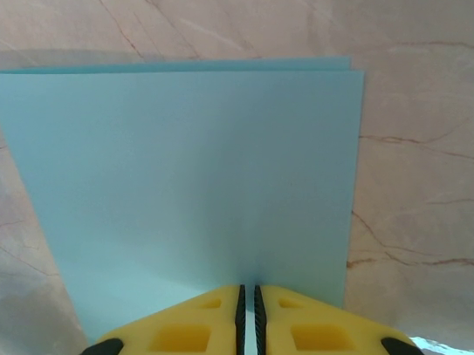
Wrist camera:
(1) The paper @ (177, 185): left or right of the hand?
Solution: Left
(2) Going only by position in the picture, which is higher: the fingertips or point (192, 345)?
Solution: The fingertips
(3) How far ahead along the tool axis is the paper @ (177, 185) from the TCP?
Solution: 0.3 inches
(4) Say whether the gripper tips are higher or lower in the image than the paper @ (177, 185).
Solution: Lower
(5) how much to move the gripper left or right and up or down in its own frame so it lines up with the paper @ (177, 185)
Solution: 0.7 inches left, 1.3 inches up
